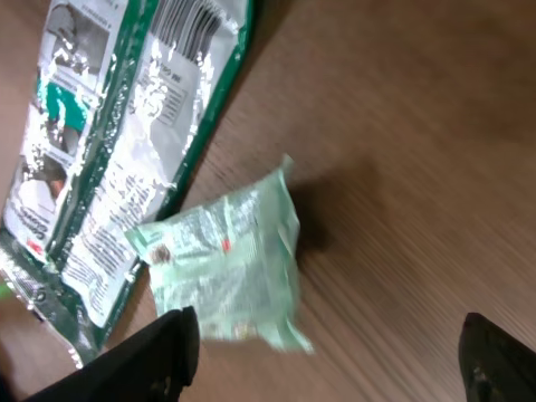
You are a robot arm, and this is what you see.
Query: Is the package near x=217, y=251 less than 220 millimeters from the gripper's fingertips? (yes/no)
Result: Yes
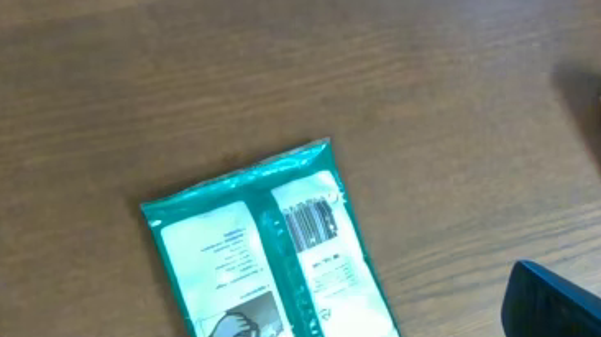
Query: Is the barcode near x=311, y=219 less than 100 millimeters from the gripper's fingertips? (yes/no)
Result: No
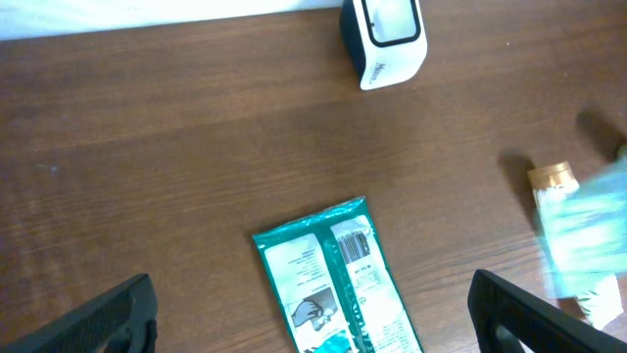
Query: Is the barcode near x=354, y=243 less than 550 millimeters from the gripper's fingertips? (yes/no)
Result: Yes
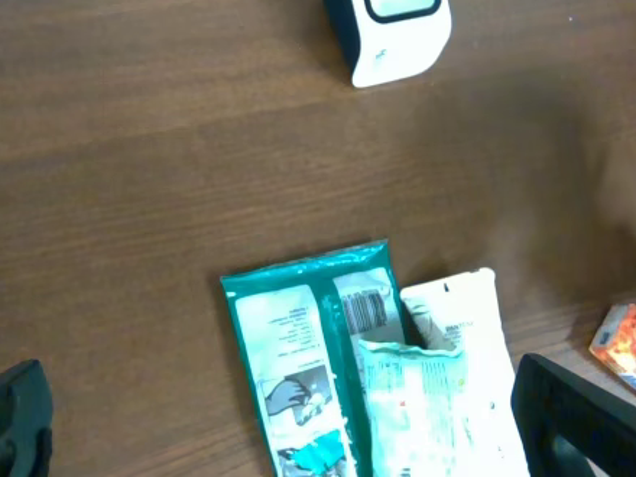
Query: Is the orange tissue pack near x=635, y=346 less than 290 millimeters from the gripper's fingertips? (yes/no)
Result: No
